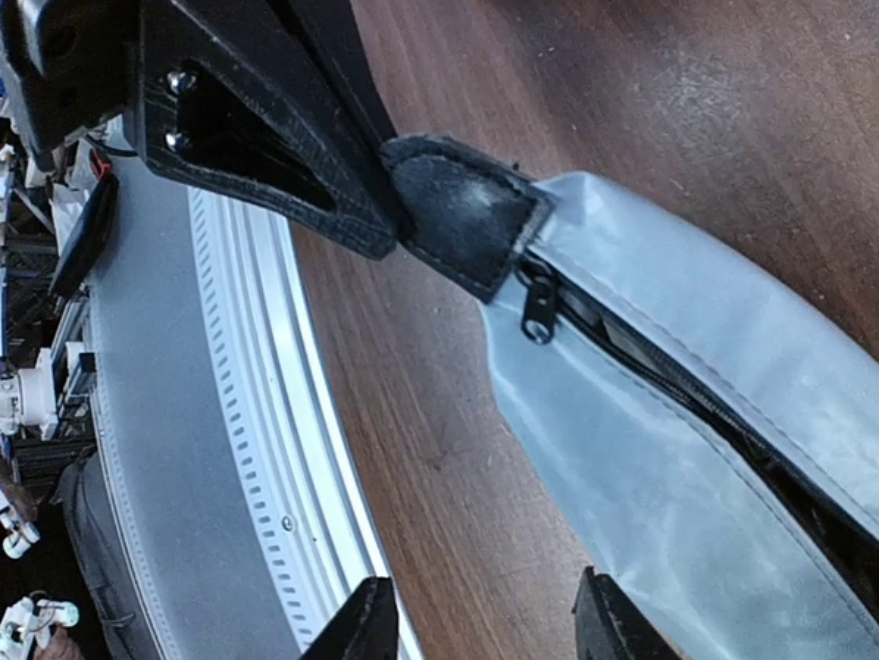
Q: how far is the grey pouch seen at column 740, row 468 off the gripper centerline, left or right?
A) right 4.8 cm B) left 4.8 cm
A: A) right 4.8 cm
